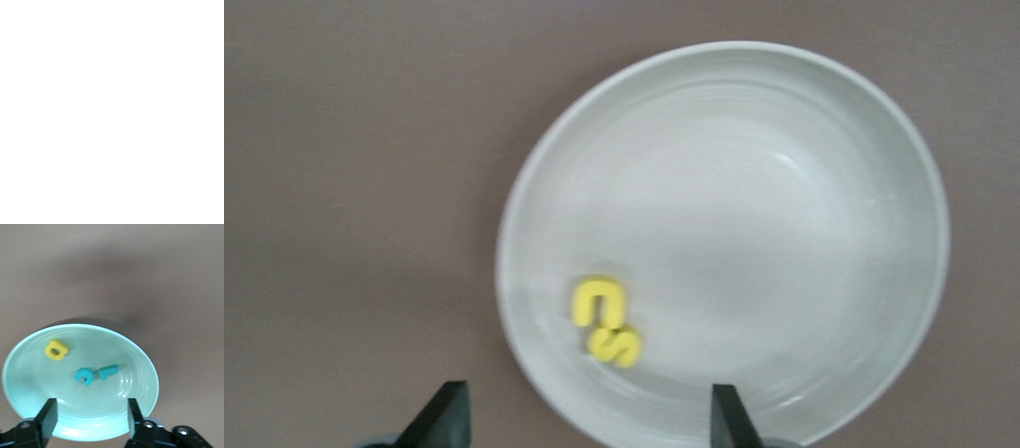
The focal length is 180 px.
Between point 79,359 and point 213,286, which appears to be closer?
point 213,286

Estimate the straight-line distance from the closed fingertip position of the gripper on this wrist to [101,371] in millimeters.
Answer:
69

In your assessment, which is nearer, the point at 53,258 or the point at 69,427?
the point at 53,258

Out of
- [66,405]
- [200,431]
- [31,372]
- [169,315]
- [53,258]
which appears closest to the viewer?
[53,258]

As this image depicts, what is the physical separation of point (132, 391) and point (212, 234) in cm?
20.0

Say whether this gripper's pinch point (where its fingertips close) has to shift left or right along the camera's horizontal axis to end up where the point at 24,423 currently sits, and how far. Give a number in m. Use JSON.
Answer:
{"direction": "left", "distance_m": 0.037}

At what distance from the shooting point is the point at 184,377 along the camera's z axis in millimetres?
254

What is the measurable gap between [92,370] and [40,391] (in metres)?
0.085

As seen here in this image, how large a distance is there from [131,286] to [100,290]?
0.109 feet

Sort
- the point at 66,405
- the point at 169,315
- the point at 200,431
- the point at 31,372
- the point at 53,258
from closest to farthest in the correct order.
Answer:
the point at 53,258 → the point at 169,315 → the point at 31,372 → the point at 66,405 → the point at 200,431

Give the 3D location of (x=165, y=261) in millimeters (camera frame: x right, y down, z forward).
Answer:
(53, -75, 184)

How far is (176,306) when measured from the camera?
0.206 meters

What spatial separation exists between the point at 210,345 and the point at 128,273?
0.138 meters

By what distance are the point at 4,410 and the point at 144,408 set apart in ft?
0.724

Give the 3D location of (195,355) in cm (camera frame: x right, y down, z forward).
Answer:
(10.8, 2.5, 23.7)

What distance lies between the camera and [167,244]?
0.177 m

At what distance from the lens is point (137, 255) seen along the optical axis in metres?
0.181

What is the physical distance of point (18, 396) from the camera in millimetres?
237

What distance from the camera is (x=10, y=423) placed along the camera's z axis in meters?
0.293

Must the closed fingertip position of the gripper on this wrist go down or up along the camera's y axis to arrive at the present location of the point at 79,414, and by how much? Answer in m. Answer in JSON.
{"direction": "down", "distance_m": 0.057}

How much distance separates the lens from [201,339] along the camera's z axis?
0.227m

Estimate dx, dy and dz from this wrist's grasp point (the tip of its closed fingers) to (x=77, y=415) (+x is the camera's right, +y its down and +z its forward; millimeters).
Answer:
(-35, 59, 114)

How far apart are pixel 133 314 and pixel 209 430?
0.251 meters

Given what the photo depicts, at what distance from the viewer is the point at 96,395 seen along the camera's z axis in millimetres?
259

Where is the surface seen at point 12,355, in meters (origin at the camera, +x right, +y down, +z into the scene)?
(-0.115, 0.023, 0.202)

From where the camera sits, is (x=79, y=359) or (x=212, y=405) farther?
(x=212, y=405)

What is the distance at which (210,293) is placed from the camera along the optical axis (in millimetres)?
201
